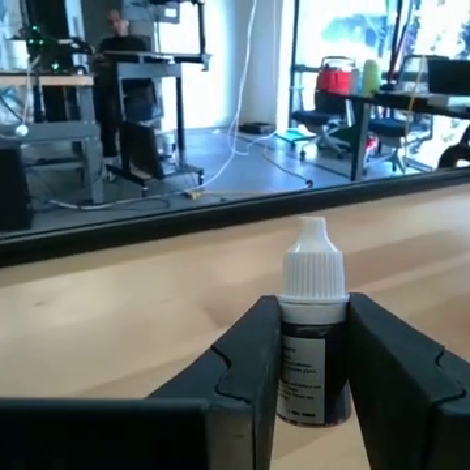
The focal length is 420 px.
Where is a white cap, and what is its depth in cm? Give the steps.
Location: (312, 266)
Edge pixels: (283, 260), (342, 260)
Span in pixels = 342 − 283 = 59 px
True span ≈ 1.4 cm
Depth = focal length × true span / span in pixels = 420 × 1.4 / 59 = 10.0 cm
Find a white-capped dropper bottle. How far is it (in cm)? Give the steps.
Location: (315, 405)
Edge pixels: (313, 217), (313, 426)
Span in pixels = 426 − 217 = 209 px
True span ≈ 4.9 cm
Depth = focal length × true span / span in pixels = 420 × 4.9 / 209 = 9.8 cm
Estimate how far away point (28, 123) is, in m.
2.710
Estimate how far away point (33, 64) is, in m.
2.704
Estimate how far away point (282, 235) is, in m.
0.395
